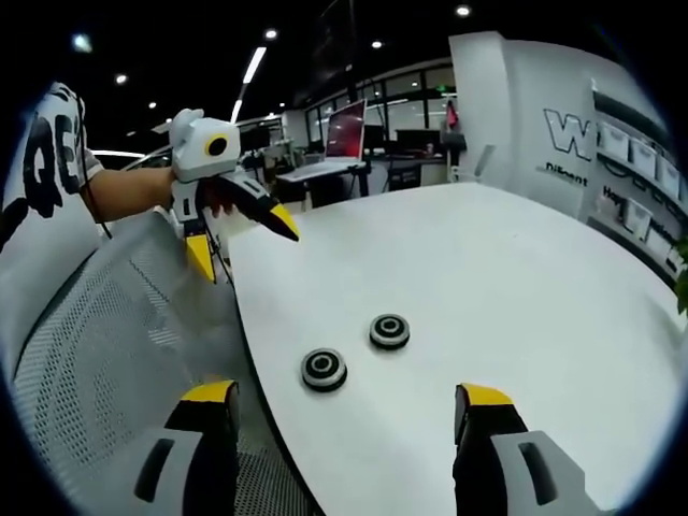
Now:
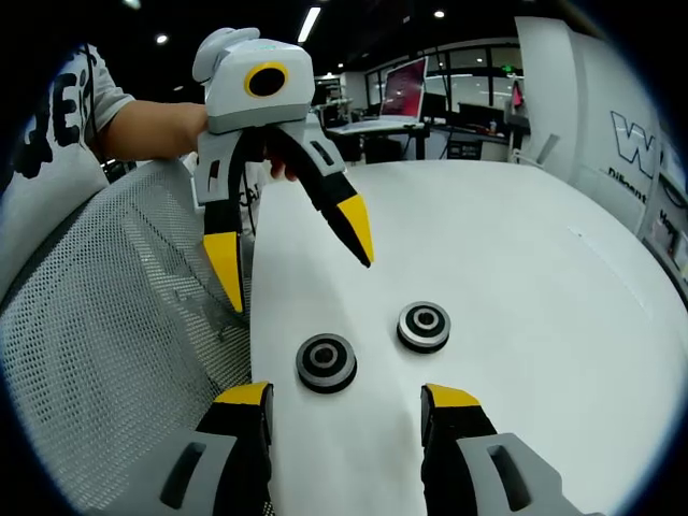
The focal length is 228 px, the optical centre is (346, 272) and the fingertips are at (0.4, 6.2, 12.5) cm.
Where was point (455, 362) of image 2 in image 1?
[419, 355]
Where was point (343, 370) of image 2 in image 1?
[337, 372]
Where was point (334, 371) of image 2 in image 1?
[331, 373]
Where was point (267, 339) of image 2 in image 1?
[268, 360]
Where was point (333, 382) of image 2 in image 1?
[331, 381]
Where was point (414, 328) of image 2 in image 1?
[382, 333]
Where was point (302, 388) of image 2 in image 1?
[306, 389]
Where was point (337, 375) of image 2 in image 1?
[334, 376]
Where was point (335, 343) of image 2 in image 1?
[329, 354]
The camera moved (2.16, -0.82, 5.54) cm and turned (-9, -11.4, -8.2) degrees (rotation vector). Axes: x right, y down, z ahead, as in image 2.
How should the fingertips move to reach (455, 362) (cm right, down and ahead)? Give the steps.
In image 1: (419, 355)
Lens distortion: too large to triangulate
Estimated depth ≈ 15.0 cm
Right of the camera ≈ 8.3 cm
Down from the camera ≈ 6.9 cm
From the fingertips = (right, down, depth) − fingertips = (8.3, 6.9, 15.0) − (0.4, 6.2, 12.5) = (7.9, 0.7, 2.5) cm
Would the fingertips close on that exact spot? no
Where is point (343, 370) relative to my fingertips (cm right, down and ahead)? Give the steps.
In image 1: (337, 372)
Lens distortion: small
With the camera's turn undone = (337, 372) rotated by (9, 11.4, 8.2) degrees = (371, 333)
Parallax in y = 333 − 370 = -37 px
Pixels from centre = 333 − 272 = 61 px
Depth = (focal length × move down − pixels from centre × move ahead) ÷ parallax = (228 × (-0.82) − 61 × 5.54) ÷ (-37) = (-186.96 − 337.94) ÷ (-37) = -524.9 ÷ (-37) = 14.2 cm
Right of the camera ≈ -0.2 cm
Down from the camera ≈ 6.5 cm
From the fingertips = (right, down, depth) − fingertips = (-0.2, 6.5, 14.2) − (0.4, 6.2, 12.5) = (-0.6, 0.3, 1.7) cm
Would the fingertips close on that exact spot? no
